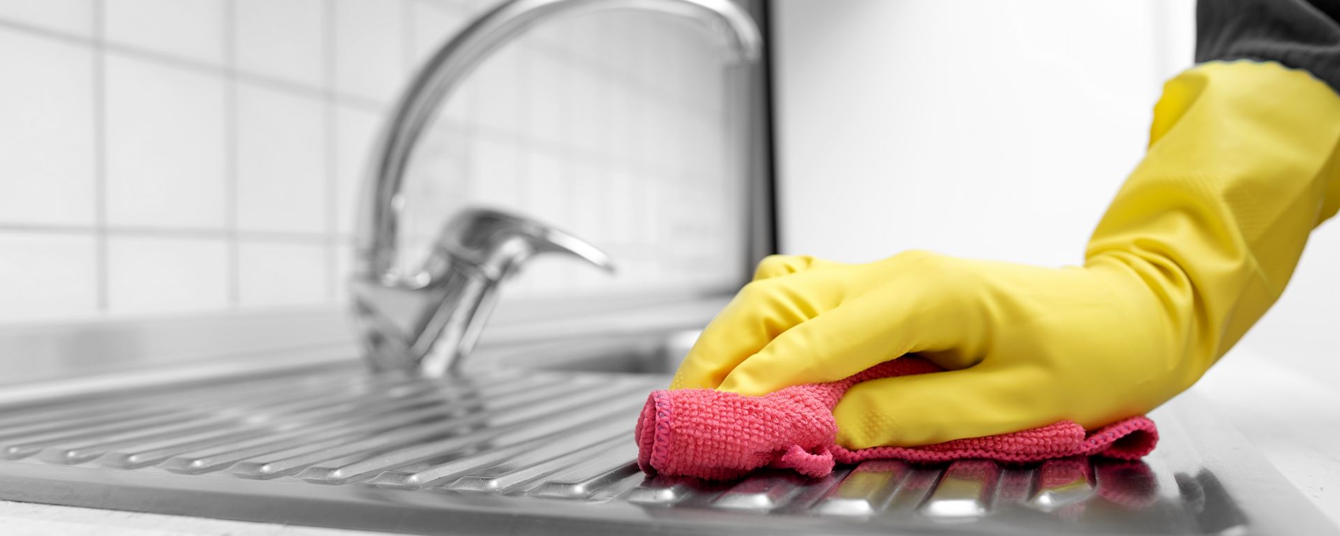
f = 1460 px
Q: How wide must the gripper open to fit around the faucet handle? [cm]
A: 4.5 cm.
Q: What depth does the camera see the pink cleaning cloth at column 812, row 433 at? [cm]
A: 54.1 cm.
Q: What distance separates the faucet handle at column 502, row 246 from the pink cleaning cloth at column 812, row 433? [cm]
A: 44.5 cm.
